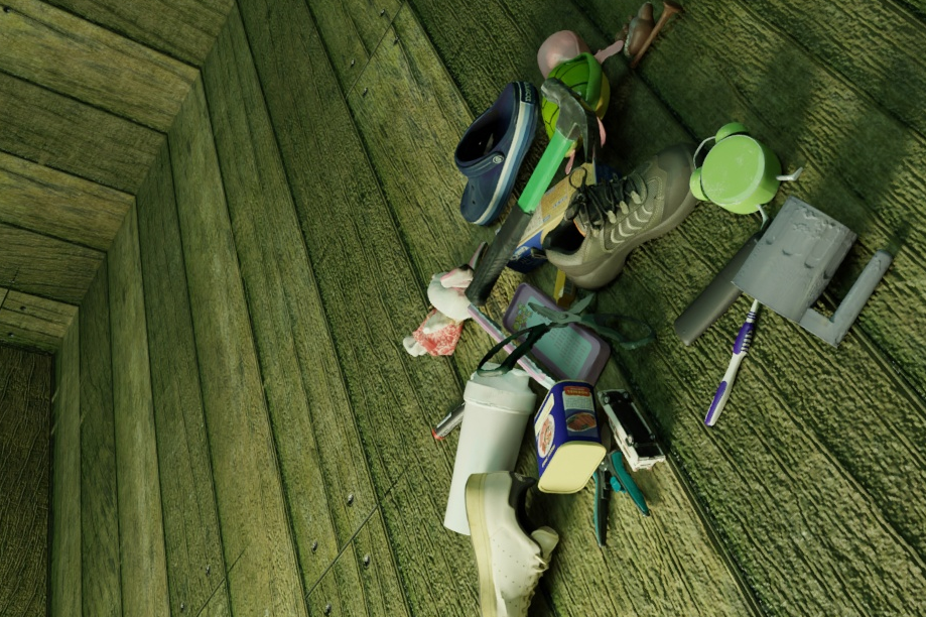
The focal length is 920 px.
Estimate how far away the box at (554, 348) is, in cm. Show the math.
Edges: (469, 306), (609, 358)
True size across the view ≈ 19.3 cm
Size in pixels = √((609 − 469)² + (358 − 306)²) = 149 px
Distance = focal length × true size ÷ size in pixels = 920 × 19.3 ÷ 149 = 119.2 cm
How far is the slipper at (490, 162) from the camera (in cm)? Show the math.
Edges: (522, 81), (465, 220)
True size across the view ≈ 21.8 cm
Size in pixels = √((522 − 465)² + (220 − 81)²) = 150 px
Distance = focal length × true size ÷ size in pixels = 920 × 21.8 ÷ 150 = 133.7 cm
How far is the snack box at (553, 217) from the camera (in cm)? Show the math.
Edges: (599, 163), (510, 268)
True size across the view ≈ 18.6 cm
Size in pixels = √((599 − 510)² + (268 − 163)²) = 138 px
Distance = focal length × true size ÷ size in pixels = 920 × 18.6 ÷ 138 = 124.0 cm
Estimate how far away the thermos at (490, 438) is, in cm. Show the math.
Edges: (495, 363), (461, 534)
True size across the view ≈ 22.7 cm
Size in pixels = √((495 − 461)² + (534 − 363)²) = 174 px
Distance = focal length × true size ÷ size in pixels = 920 × 22.7 ÷ 174 = 120.0 cm
